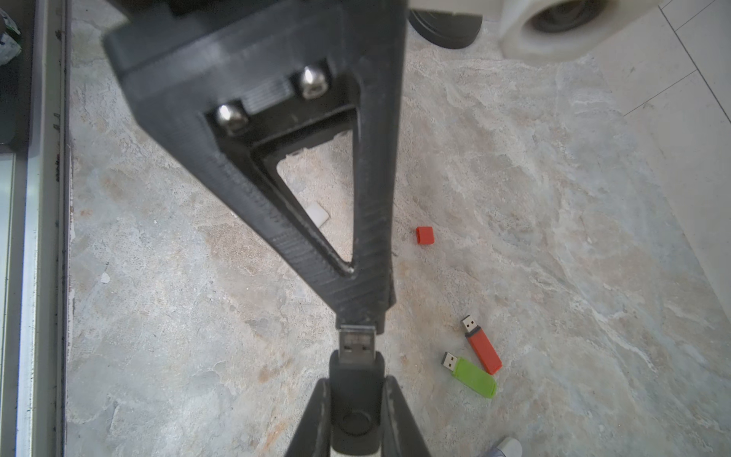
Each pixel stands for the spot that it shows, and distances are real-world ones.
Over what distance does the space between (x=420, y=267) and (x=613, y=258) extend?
0.261 meters

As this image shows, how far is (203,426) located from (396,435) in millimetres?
205

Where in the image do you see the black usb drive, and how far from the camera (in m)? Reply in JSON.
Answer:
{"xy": [356, 396], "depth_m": 0.083}

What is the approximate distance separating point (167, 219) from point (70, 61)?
18.9 centimetres

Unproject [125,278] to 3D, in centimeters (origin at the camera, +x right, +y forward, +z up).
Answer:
(-19.3, 21.5, -2.8)

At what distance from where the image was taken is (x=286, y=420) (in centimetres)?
20.9

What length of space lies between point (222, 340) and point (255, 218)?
0.621ft

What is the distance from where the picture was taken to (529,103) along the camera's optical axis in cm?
36.7

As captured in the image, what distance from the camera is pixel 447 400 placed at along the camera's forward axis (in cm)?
23.8

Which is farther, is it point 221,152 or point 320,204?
point 320,204

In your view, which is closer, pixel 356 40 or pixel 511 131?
pixel 356 40

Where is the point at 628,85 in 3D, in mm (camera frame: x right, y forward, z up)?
(409, 384, 218)

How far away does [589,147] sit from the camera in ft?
1.195

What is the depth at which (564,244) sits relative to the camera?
0.313 metres

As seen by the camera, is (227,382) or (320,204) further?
(320,204)

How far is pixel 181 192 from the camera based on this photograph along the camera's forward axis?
24.3 centimetres

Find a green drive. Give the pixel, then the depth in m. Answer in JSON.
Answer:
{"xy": [472, 376], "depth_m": 0.241}

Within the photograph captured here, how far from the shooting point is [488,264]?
0.941 ft

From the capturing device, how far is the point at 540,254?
0.303 metres

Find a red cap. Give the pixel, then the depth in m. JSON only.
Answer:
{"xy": [425, 236], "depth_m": 0.272}

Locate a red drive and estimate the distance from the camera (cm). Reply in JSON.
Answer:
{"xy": [482, 350], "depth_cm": 25.0}
